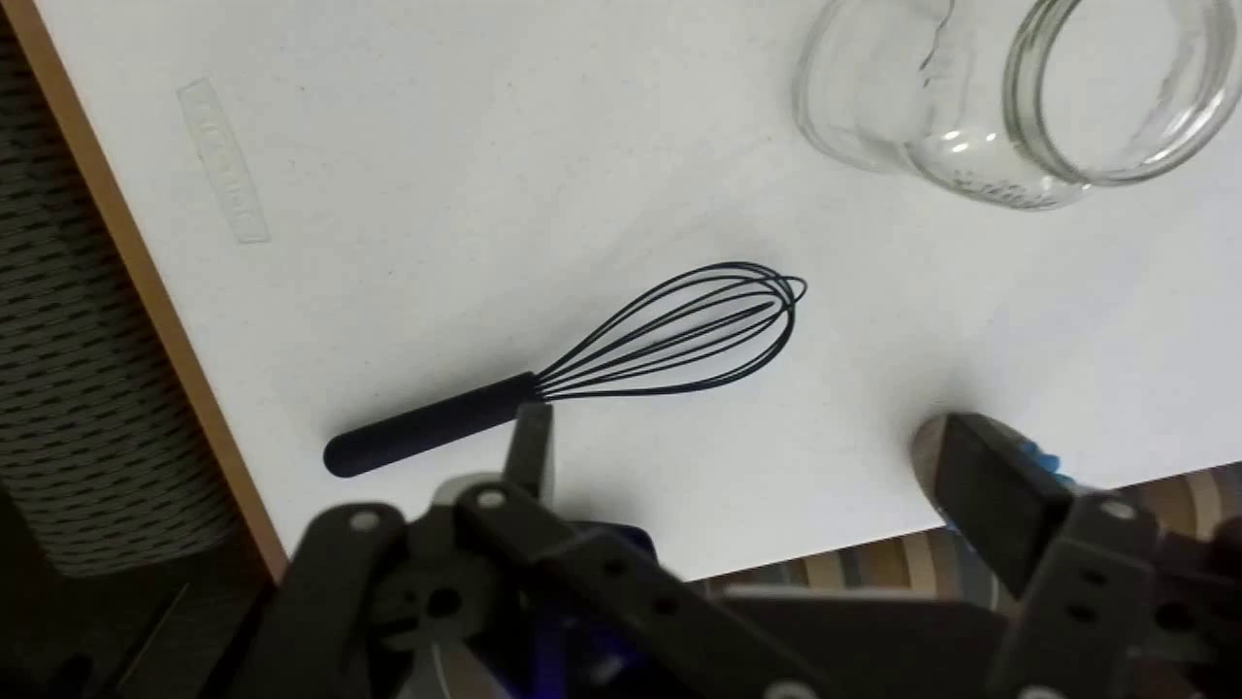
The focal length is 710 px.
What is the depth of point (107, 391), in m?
0.45
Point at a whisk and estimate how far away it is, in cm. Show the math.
Location: (709, 321)
Edges: (328, 444), (800, 299)
Size in pixels = sqrt((800 - 328)^2 + (444 - 299)^2) = 494 px
Physical size: about 26.5 cm
Depth = focal length * physical size / size in pixels = 710 * 26.5 / 494 = 38.1 cm
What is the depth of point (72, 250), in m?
0.42
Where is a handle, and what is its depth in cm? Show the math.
Location: (446, 420)
Edges: (324, 463), (536, 391)
Size in pixels = sqrt((536 - 324)^2 + (463 - 391)^2) = 224 px
Physical size: about 12.1 cm
Depth = focal length * physical size / size in pixels = 710 * 12.1 / 224 = 38.4 cm
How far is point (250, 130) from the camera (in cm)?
33.8
